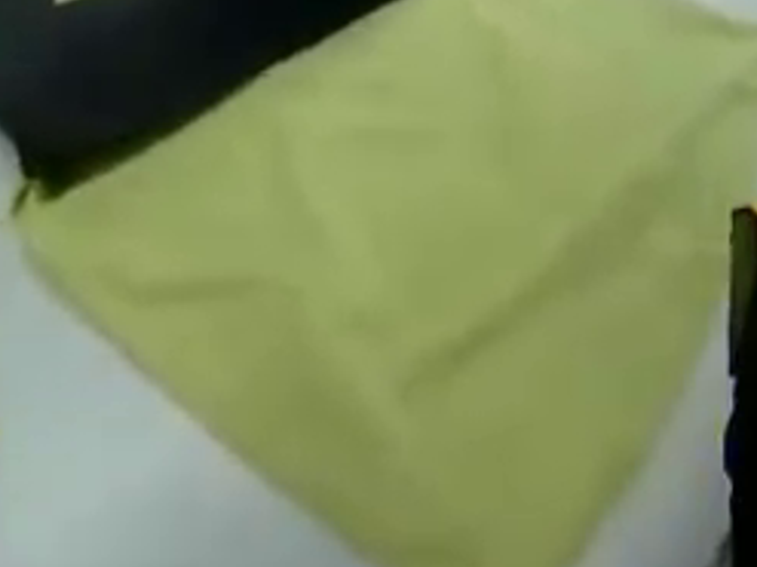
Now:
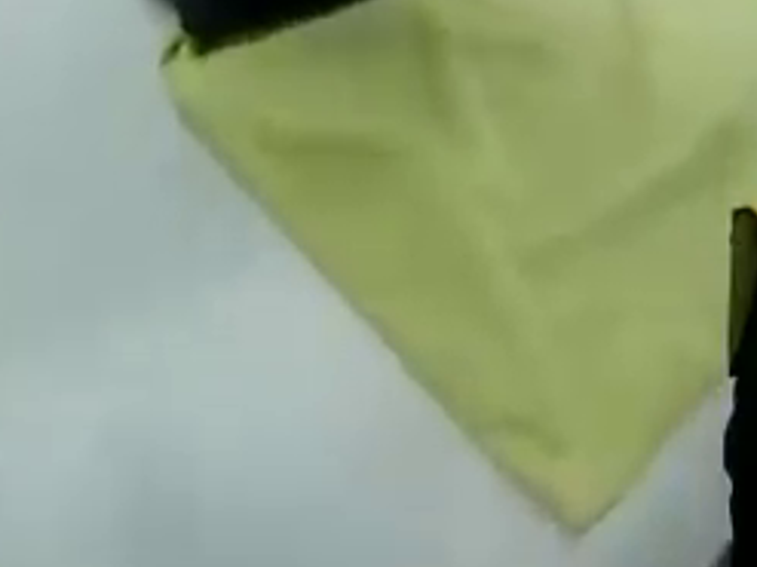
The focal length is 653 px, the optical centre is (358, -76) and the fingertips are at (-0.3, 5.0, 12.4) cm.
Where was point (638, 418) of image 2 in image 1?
[559, 517]
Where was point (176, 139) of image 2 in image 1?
[35, 298]
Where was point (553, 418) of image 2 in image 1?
[462, 536]
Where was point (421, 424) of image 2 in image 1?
[324, 561]
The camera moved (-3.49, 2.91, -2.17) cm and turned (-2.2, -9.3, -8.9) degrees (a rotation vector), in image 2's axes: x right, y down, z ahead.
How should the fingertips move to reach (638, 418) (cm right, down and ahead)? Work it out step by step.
Same point in image 1: (559, 517)
Lens distortion: too large to triangulate
Depth by eye: about 14.5 cm
Right of the camera: about 8.7 cm
Down from the camera: about 15.3 cm
Offset = (right, down, depth) - fingertips = (8.7, 15.3, 14.5) - (-0.3, 5.0, 12.4) = (9.0, 10.3, 2.1) cm
Between the fingers? no
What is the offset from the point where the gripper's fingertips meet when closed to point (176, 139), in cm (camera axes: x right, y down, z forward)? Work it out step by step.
Same point in image 1: (35, 298)
Lens distortion: too large to triangulate
Depth by eye: about 23.4 cm
Right of the camera: about -7.0 cm
Down from the camera: about 8.2 cm
Offset = (right, down, depth) - fingertips = (-7.0, 8.2, 23.4) - (-0.3, 5.0, 12.4) = (-6.7, 3.2, 11.0) cm
Between the fingers? no
